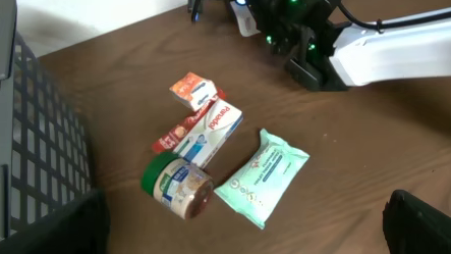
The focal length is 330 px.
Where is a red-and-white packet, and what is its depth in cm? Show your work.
Location: (167, 142)
Edge pixels: (156, 152), (223, 93)
Size in pixels = sqrt((223 - 156)^2 + (152 - 93)^2) = 89 px
Actual size ≈ 15.1 cm
Distance from the camera = focal length * actual size / size in pixels = 330 * 15.1 / 89 = 56.0 cm
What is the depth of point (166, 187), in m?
0.447
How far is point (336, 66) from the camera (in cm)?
37.9
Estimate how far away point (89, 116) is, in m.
0.598
